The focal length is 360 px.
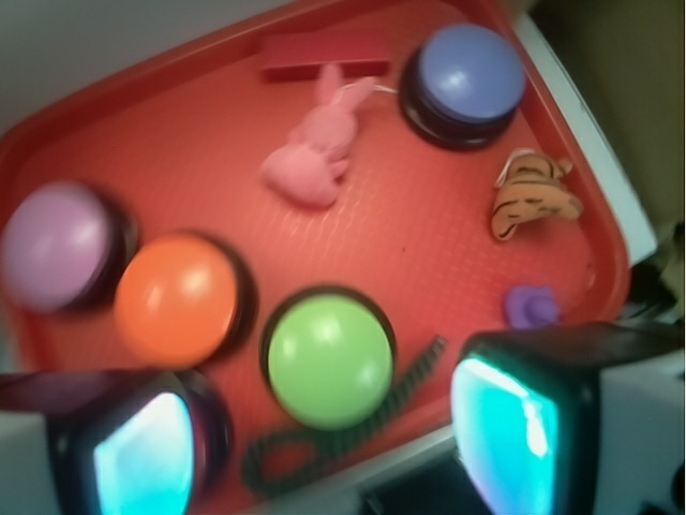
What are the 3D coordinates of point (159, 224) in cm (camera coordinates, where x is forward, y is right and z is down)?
(24.5, -11.7, -2.7)

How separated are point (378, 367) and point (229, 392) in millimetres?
102

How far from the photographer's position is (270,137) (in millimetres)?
251

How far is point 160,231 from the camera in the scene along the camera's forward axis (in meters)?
0.24

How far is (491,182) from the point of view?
0.815ft

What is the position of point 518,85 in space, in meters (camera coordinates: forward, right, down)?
(0.224, 0.127, -0.117)

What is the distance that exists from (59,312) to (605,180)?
42.0cm

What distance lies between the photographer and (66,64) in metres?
0.22

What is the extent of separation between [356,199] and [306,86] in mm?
92

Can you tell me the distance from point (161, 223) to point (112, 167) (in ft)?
0.19

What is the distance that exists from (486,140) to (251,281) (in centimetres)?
18.8

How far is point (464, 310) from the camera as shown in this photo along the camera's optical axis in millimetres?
239

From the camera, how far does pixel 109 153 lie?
0.25 m

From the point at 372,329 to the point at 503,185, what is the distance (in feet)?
0.42

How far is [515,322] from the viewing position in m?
0.23

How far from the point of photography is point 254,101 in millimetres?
254

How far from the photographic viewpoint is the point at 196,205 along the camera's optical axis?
0.25m

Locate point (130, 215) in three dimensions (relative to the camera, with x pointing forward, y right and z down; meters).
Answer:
(0.242, -0.137, -0.033)
